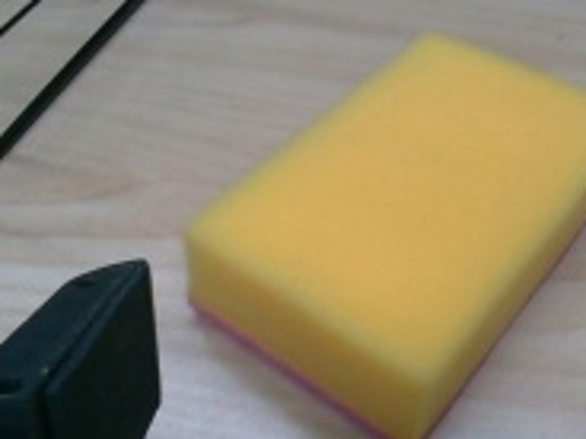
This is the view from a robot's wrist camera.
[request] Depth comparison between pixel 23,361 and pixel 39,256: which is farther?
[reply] Pixel 39,256
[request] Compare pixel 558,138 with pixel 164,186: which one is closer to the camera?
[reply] Pixel 558,138
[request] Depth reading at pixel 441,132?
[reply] Around 17.9 cm
